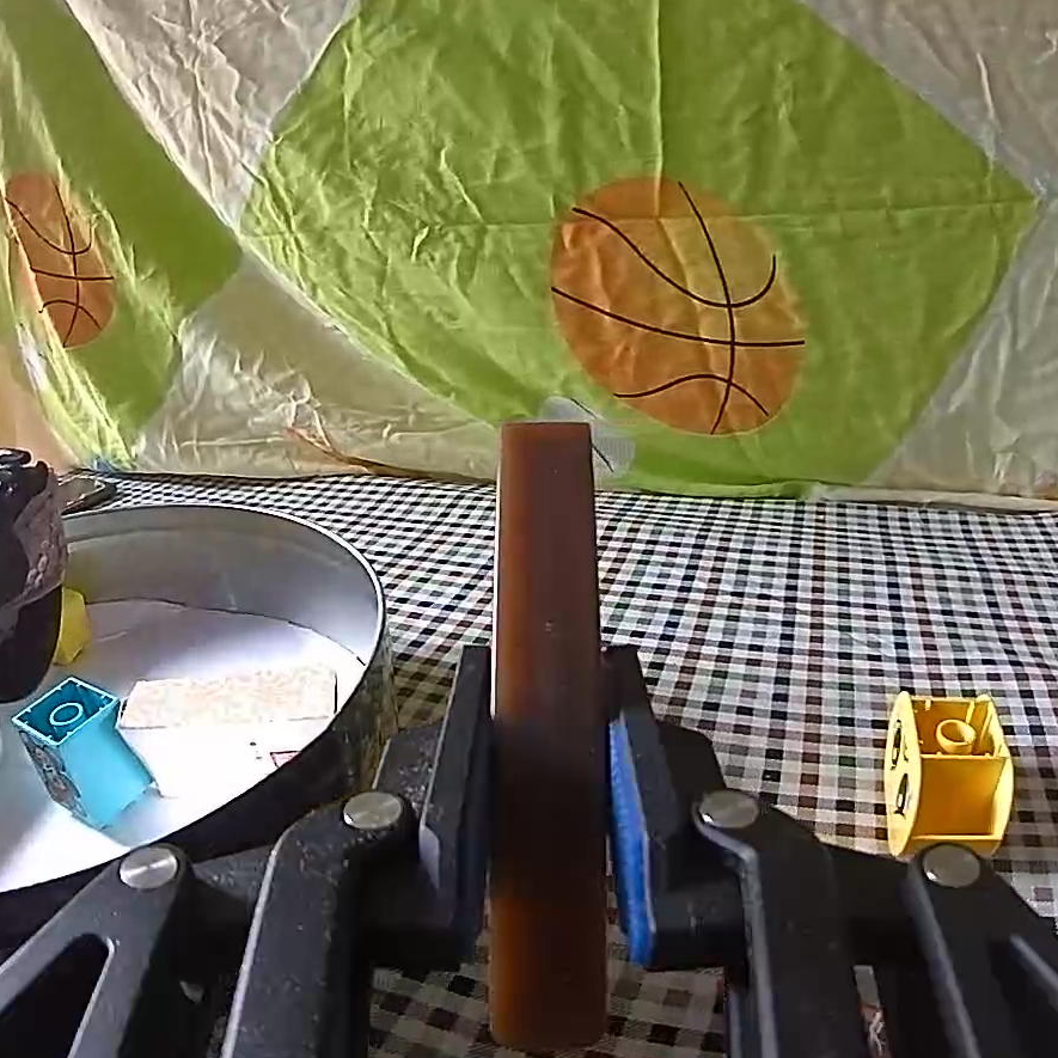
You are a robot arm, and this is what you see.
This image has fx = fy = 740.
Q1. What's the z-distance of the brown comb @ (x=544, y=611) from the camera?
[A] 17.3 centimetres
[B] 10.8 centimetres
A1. B

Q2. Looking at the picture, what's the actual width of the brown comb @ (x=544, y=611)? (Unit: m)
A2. 0.016 metres

